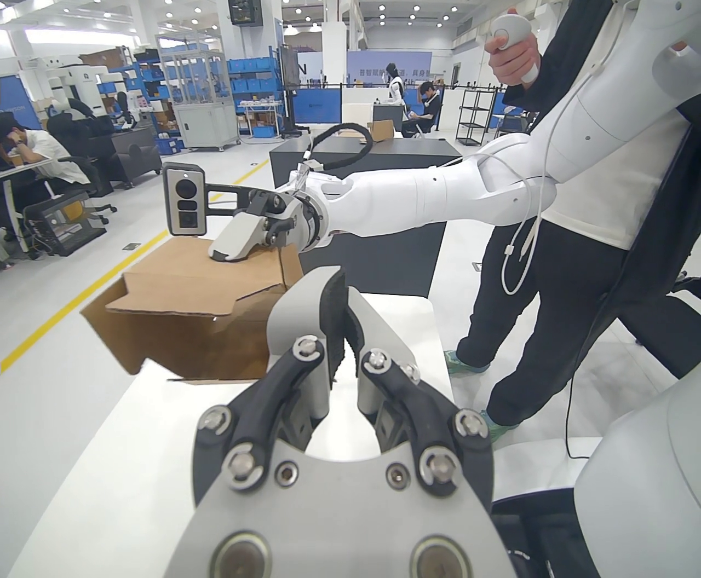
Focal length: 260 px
> Estimate the distance that separates pixel (464,394) and pixel (144,242).
[A] 18.8 ft
[B] 9.0 ft
[B] 9.0 ft
> Which is at a greater distance from the camera, pixel (464,394) or pixel (496,170)?
[A] pixel (496,170)
[B] pixel (464,394)
[B] pixel (464,394)
> Estimate the camera's range to pixel (345,76).
[A] 45.4 ft
[B] 29.2 ft
[C] 18.8 ft
[D] 70.4 ft
[C] 18.8 ft
